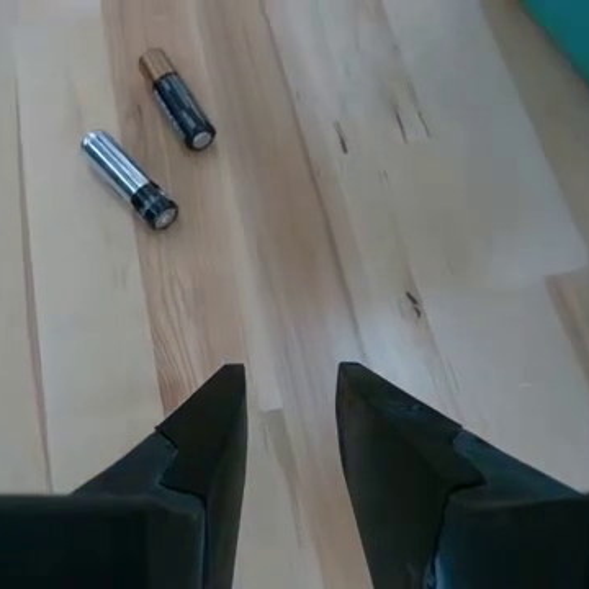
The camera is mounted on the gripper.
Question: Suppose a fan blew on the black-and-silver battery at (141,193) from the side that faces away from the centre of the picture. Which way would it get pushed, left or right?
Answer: right

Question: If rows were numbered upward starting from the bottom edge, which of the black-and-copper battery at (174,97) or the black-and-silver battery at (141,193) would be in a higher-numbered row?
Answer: the black-and-copper battery

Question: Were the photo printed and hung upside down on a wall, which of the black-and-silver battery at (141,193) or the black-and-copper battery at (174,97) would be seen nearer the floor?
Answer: the black-and-copper battery

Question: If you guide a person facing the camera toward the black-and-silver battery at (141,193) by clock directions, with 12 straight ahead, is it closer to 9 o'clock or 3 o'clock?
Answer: 3 o'clock

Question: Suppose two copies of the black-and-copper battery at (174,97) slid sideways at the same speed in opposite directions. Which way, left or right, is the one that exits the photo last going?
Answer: right

